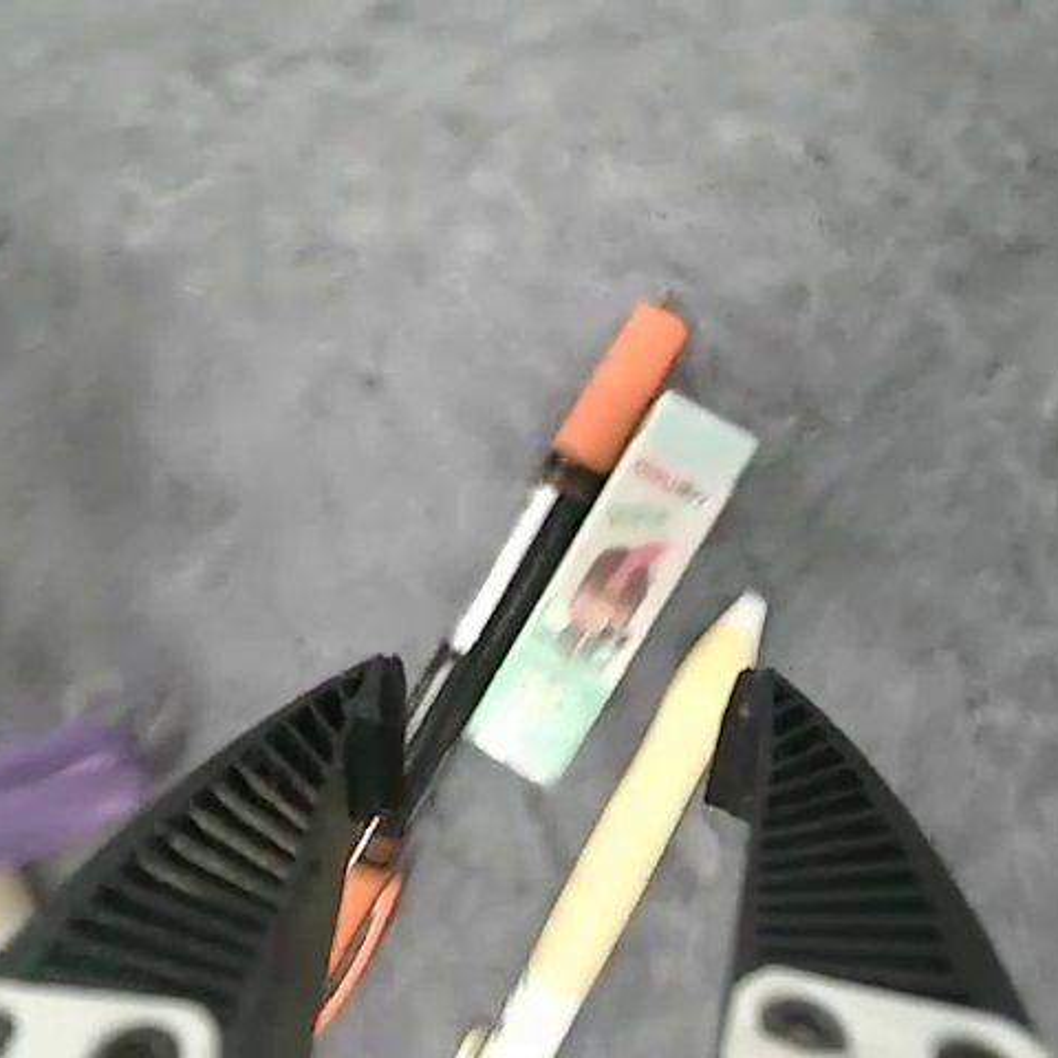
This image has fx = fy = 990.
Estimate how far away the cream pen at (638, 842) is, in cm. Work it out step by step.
Physical span ~ 1.1 cm
Edges: (597, 819), (662, 856)
Apparent span = sqrt((662 - 597)**2 + (856 - 819)**2) = 75 px
Depth = focal length * physical span / apparent span = 990 * 1.1 / 75 = 14.5 cm
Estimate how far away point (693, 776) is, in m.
0.156
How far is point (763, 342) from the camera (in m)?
0.159
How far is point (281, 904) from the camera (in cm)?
9.0
